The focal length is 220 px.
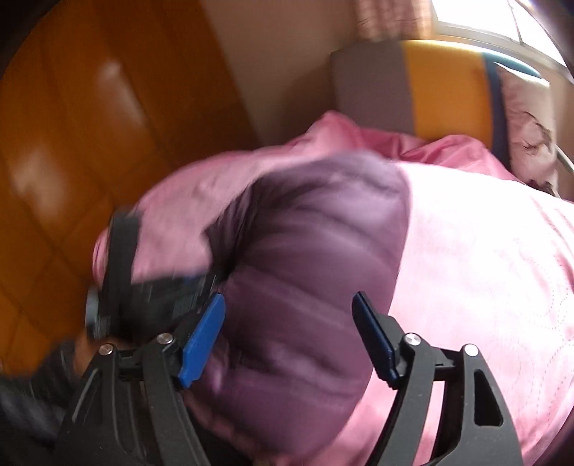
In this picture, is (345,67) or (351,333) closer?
(351,333)

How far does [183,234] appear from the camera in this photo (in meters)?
0.500

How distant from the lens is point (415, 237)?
0.932ft

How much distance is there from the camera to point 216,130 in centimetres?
132.3

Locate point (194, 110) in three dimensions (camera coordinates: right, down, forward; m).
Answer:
(-0.581, -0.822, 1.141)

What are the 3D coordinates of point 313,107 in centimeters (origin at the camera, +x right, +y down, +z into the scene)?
(16.2, -81.7, 118.0)

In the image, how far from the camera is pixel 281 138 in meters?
1.493

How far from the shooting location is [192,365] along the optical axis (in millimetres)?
69

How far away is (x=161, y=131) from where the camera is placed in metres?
1.019

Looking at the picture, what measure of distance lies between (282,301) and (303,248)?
0.046 m

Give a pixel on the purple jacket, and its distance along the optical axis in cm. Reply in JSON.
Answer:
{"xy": [305, 287], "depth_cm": 16.5}

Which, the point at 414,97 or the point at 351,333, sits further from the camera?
the point at 414,97

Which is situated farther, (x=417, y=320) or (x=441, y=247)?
(x=441, y=247)

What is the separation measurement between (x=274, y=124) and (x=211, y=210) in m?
1.188

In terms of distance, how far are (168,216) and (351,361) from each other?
0.655 m

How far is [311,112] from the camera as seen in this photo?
1210mm

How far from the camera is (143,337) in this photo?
159mm

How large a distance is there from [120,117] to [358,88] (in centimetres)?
119.7
